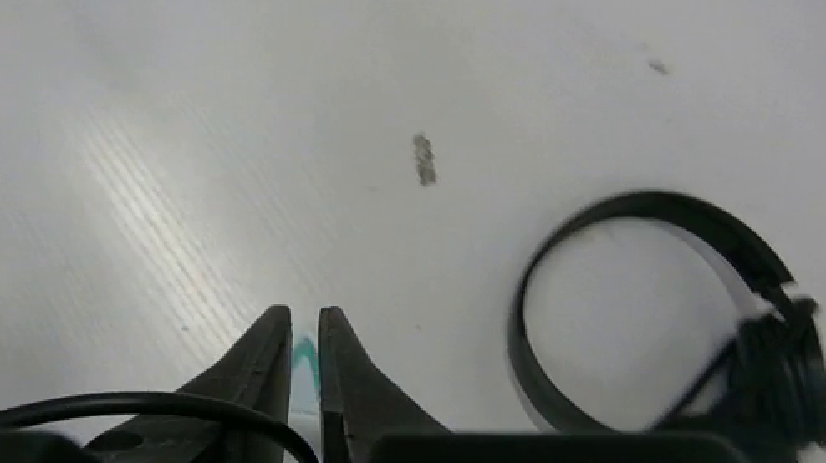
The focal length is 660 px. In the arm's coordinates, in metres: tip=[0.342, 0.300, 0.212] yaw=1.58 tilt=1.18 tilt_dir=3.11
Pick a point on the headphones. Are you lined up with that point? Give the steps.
Headphones: at (776, 412)
Going straight down, the gripper lands at: (280, 388)
Error right in the picture ≈ 0.231 m
Error up in the picture ≈ -0.013 m
Picture right, in the arm's axes = (cos(yaw), sin(yaw)) = (cos(1.58), sin(1.58)) = (-0.009, 1.000)
Picture up, in the arm's axes = (-sin(yaw), cos(yaw)) = (-1.000, -0.009)
Move = error right × picture right + error up × picture up = 0.231 × (-0.009, 1.000) + (-0.013) × (-1.000, -0.009) = (0.011, 0.231) m
New position = tip + move = (0.342, 0.300) + (0.011, 0.231) = (0.353, 0.531) m
Distance to move = √(0.011² + 0.231²) = 0.231 m
Lined up (within 0.02 m)? 0.231 ≥ 0.02, so no
